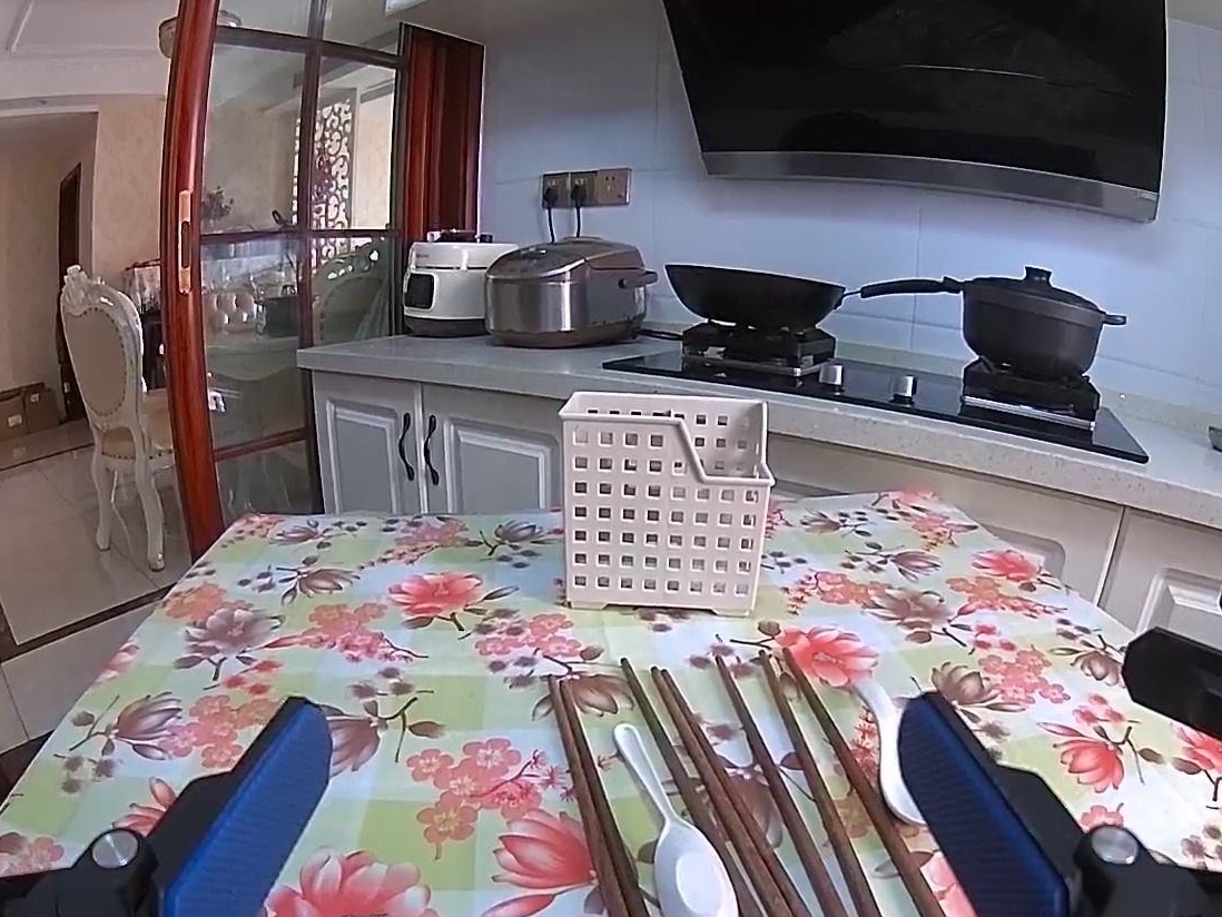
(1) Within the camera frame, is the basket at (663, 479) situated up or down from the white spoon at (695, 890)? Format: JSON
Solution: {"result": "up"}
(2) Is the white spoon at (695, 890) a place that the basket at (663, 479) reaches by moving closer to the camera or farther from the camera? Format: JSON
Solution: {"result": "closer"}
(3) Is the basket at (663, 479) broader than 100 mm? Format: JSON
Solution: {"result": true}
